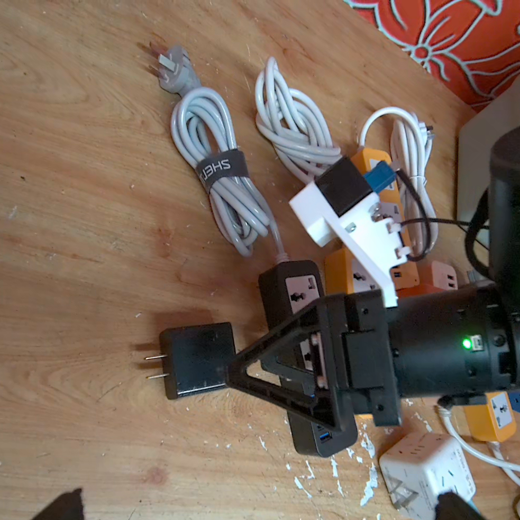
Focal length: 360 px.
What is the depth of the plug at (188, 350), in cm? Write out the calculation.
Actual span ≈ 4.6 cm
Endpoints: (185, 326), (195, 393)
Apparent span = √((195 − 185)² + (393 − 326)²) = 68 px
Distance = focal length × actual span ÷ apparent span = 360 × 4.6 ÷ 68 = 24.4 cm
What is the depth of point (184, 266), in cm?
29.4
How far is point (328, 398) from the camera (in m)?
0.194
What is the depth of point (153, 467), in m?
0.251
